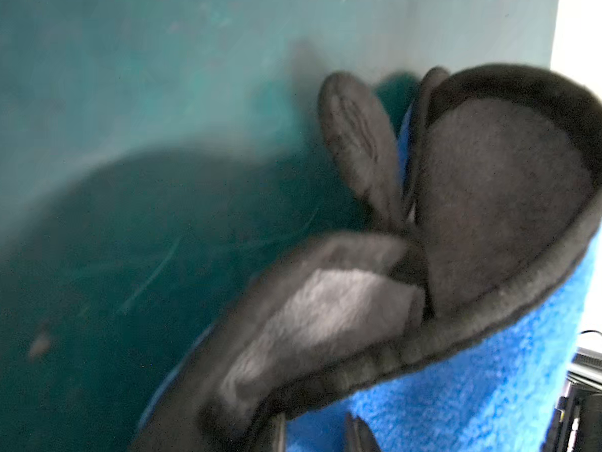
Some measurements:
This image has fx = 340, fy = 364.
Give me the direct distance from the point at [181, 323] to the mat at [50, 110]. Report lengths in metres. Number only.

0.044

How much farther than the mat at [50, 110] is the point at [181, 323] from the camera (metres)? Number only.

0.023

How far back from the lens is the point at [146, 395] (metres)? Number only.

0.073

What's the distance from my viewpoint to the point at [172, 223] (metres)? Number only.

0.070

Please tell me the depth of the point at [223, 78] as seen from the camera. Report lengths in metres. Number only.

0.071

